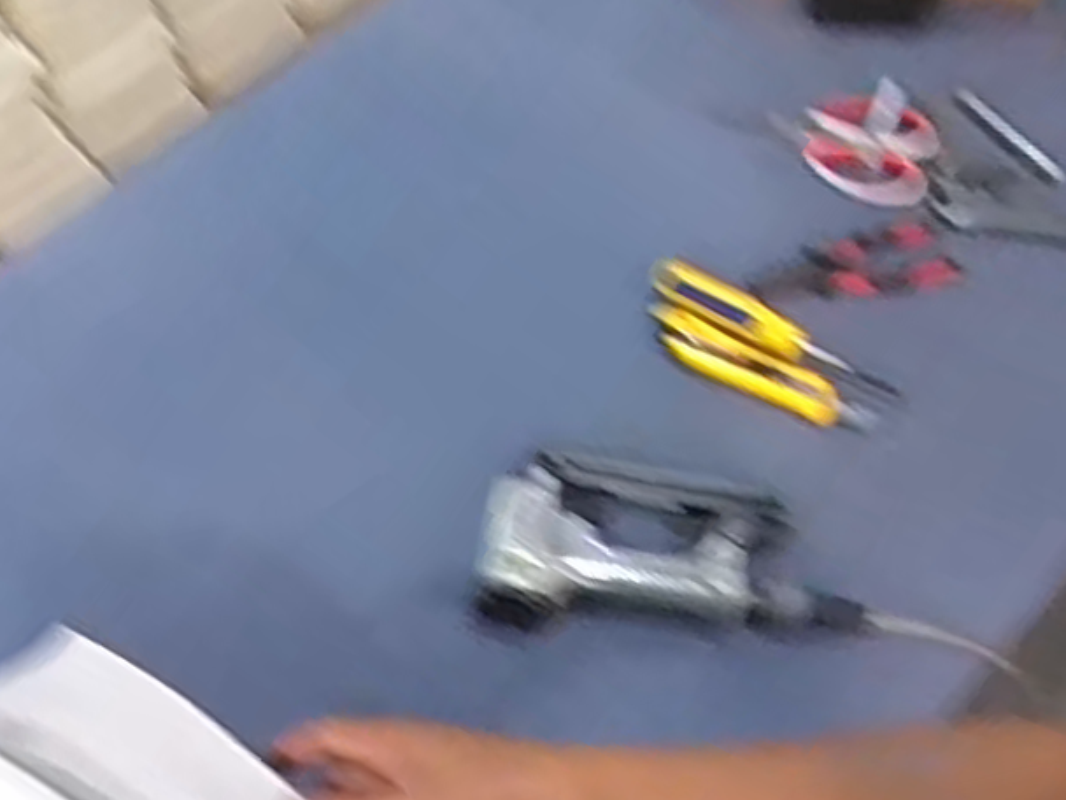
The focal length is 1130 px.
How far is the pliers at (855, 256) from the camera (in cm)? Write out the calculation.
Opposite edges: (747, 285), (950, 253)
True span across the view ≈ 15.9 cm
Apparent span = √((950 − 747)² + (285 − 253)²) = 206 px
Distance = focal length × true span / apparent span = 1130 × 15.9 / 206 = 87.2 cm
